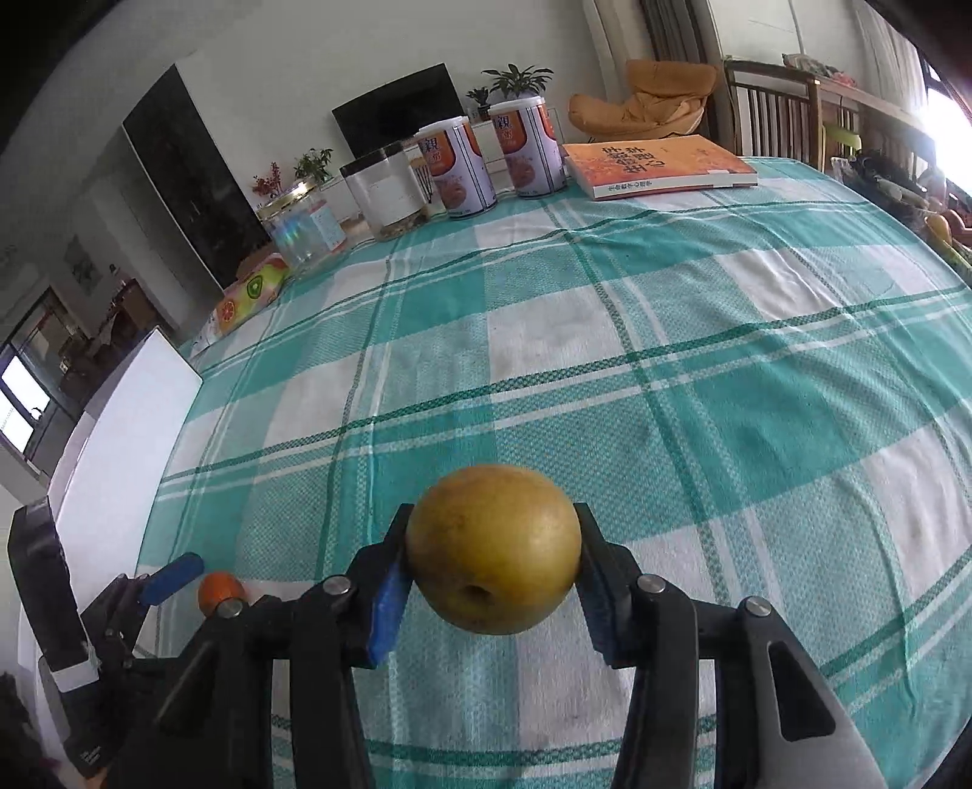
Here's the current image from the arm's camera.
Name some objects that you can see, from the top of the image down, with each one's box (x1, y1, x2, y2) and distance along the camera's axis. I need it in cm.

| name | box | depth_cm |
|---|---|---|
| black television | [332, 64, 464, 158] | 189.8 |
| cylindrical food canister | [490, 96, 566, 197] | 32.3 |
| cylindrical food canister | [416, 117, 496, 218] | 32.4 |
| orange book | [563, 135, 758, 200] | 32.2 |
| clear jar with label | [340, 142, 427, 240] | 37.9 |
| green potted plant | [294, 148, 333, 185] | 207.8 |
| clear jar with label | [257, 177, 347, 266] | 38.6 |
| colorful snack bag | [190, 252, 291, 357] | 42.1 |

